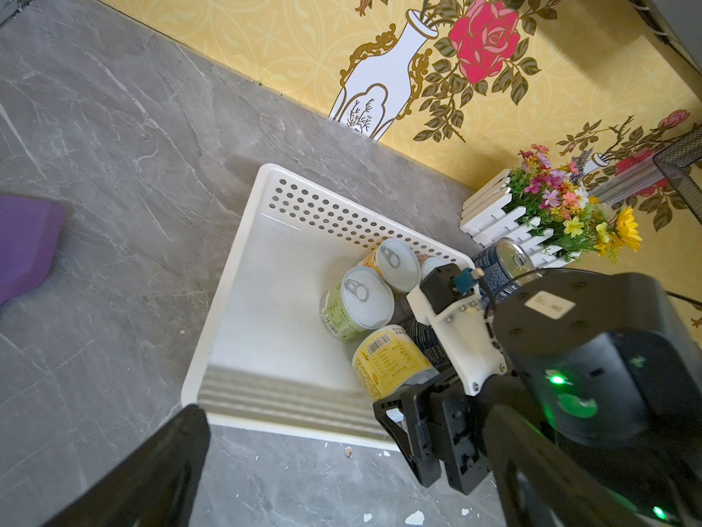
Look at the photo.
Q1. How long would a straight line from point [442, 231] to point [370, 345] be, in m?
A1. about 0.351 meters

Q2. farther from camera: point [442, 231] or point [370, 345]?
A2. point [442, 231]

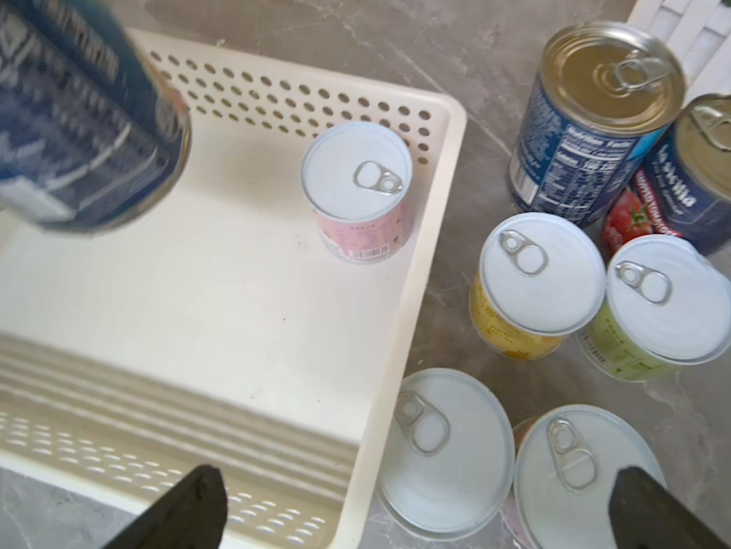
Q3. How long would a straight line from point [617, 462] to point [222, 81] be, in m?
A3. about 0.354 meters

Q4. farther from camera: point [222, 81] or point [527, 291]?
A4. point [222, 81]

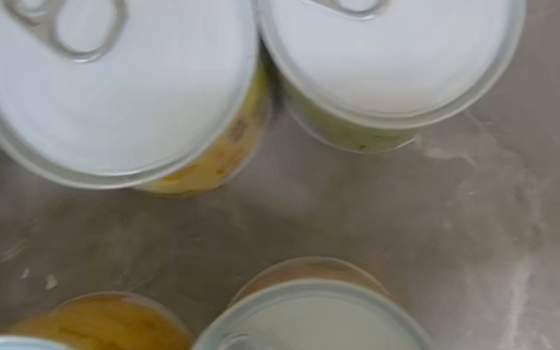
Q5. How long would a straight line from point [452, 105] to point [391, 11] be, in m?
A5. about 0.030 meters

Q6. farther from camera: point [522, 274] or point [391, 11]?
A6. point [522, 274]

